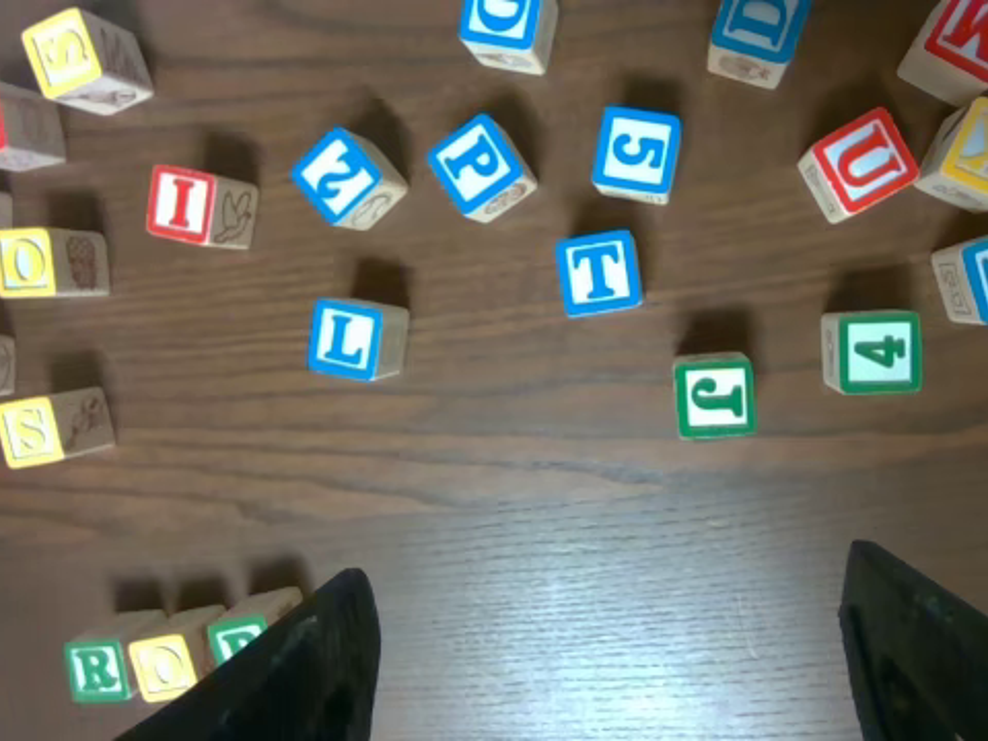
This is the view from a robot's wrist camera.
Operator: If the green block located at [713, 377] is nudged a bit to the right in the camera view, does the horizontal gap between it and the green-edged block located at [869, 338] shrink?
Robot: Yes.
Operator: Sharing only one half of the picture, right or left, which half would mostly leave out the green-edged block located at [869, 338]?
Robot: Left.
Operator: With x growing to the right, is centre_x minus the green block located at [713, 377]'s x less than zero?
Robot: Yes.
